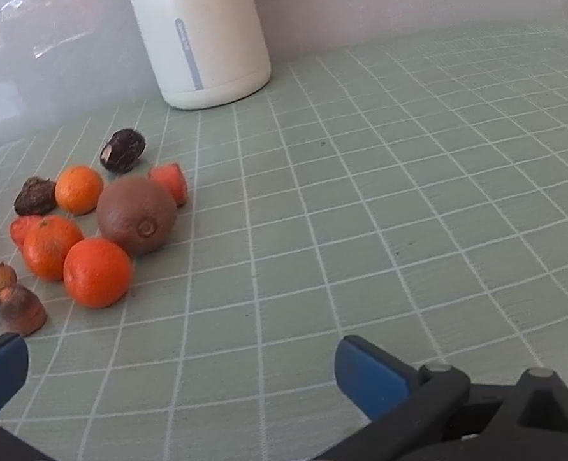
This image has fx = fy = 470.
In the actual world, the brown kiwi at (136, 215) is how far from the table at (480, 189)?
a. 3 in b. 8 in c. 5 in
b
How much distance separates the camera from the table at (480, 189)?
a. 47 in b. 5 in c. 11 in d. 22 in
c
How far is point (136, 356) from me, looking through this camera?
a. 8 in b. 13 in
a
